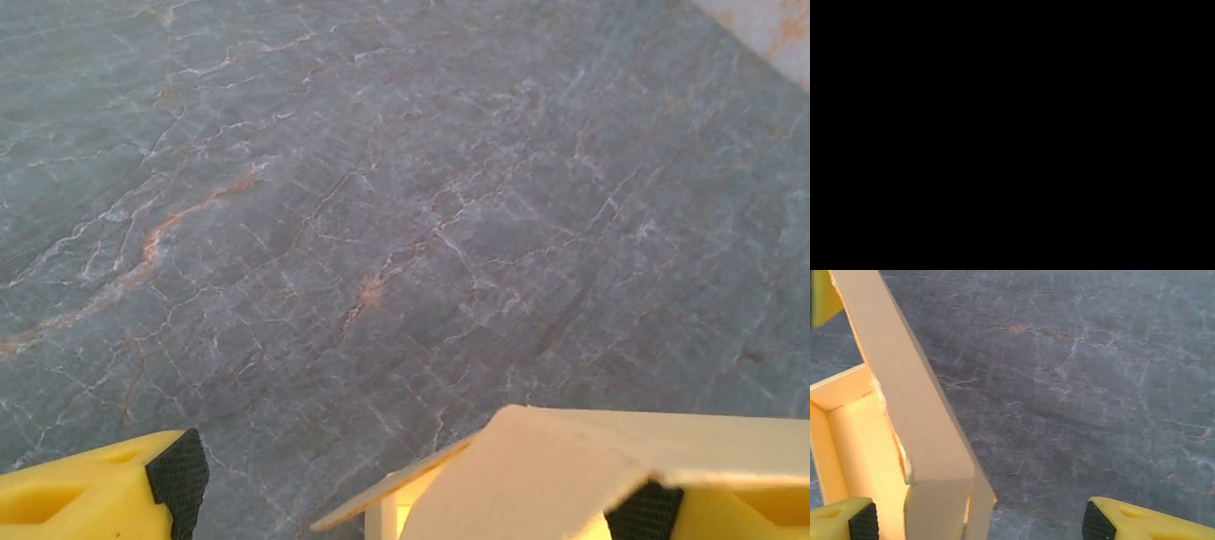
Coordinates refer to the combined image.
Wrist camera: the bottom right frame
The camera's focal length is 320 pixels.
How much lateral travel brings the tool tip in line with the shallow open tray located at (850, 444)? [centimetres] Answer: The lateral shift required before the jaws line up with the shallow open tray located at (850, 444) is 11.3 cm to the left.
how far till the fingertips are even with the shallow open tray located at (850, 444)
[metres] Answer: In the pointing direction, the distance still to close between the jaws and the shallow open tray located at (850, 444) is 0.161 m.
